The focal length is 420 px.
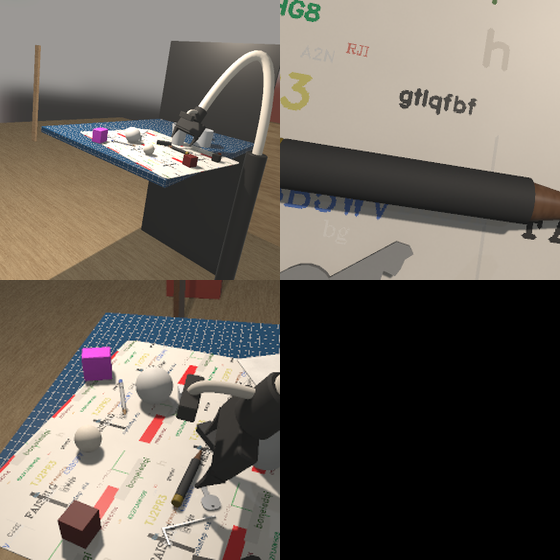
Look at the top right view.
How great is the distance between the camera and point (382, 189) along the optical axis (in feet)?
0.405

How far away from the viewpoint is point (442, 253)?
13.7 centimetres

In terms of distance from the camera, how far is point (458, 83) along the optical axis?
0.463 ft

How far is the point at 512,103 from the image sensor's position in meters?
0.142

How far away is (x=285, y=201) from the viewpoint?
13.5 cm
